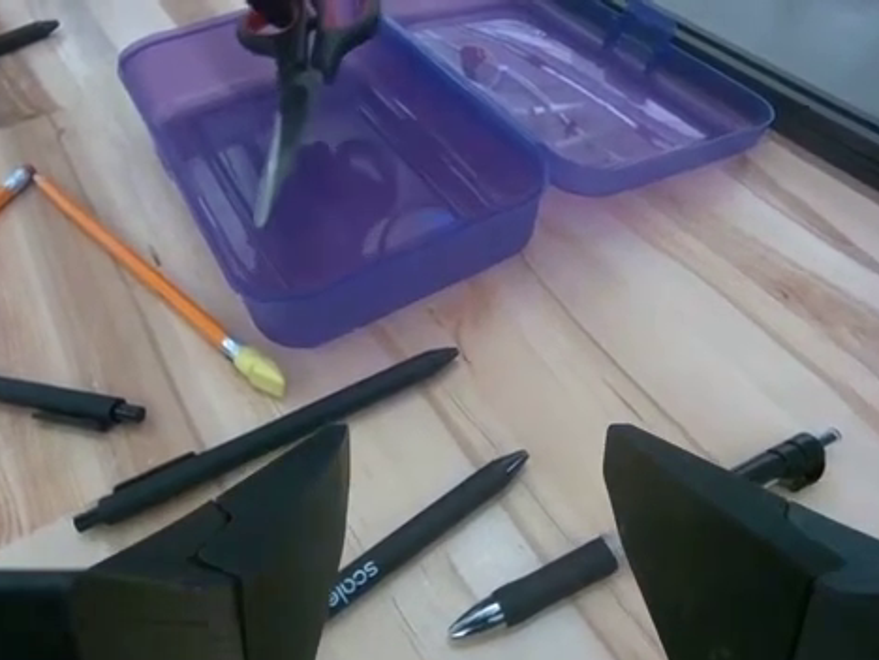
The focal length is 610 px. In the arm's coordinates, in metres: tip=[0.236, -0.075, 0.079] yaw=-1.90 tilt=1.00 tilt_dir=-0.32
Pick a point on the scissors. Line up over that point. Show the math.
Scissors: at (292, 31)
Going straight down, the gripper lands at: (464, 596)
Offset right in the picture ≈ -0.078 m
Offset up in the picture ≈ 0.256 m
Picture right, in the arm's axes = (cos(yaw), sin(yaw)) = (cos(-1.90), sin(-1.90)) = (-0.323, -0.946)
Picture up, in the arm's axes = (-sin(yaw), cos(yaw)) = (0.946, -0.323)
Move = offset right × picture right + offset up × picture up = -0.078 × (-0.323, -0.946) + 0.256 × (0.946, -0.323) = (0.267, -0.009) m
Target = tip + move = (0.236, -0.075) + (0.267, -0.009) = (0.503, -0.084) m
Distance to move = √(0.267² + (-0.009)²) = 0.267 m
Lined up already (within 0.02 m)? 0.267 ≥ 0.02, so no
